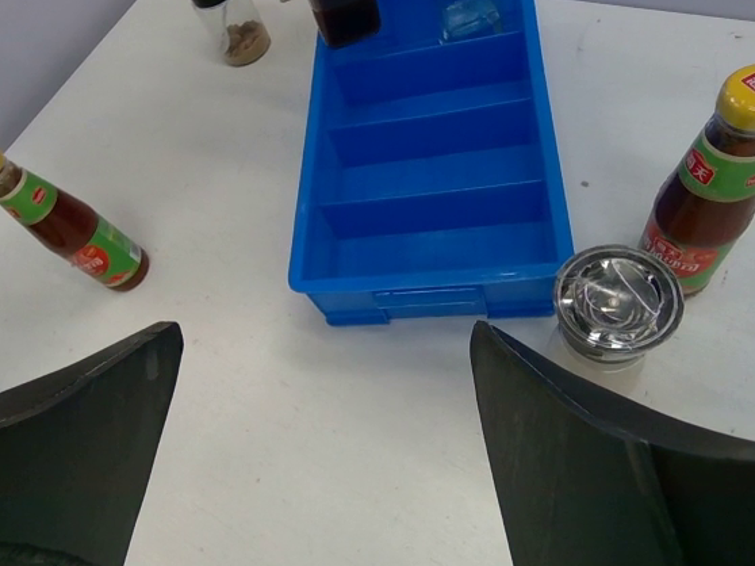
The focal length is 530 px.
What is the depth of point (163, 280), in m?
0.539
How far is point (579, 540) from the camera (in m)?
0.082
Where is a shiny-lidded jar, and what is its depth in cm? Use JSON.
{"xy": [619, 297], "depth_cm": 27.4}
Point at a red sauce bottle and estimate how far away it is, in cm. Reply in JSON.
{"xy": [71, 229], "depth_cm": 46.1}
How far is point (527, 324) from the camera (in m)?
0.416
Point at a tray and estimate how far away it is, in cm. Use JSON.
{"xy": [432, 214], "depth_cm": 44.7}
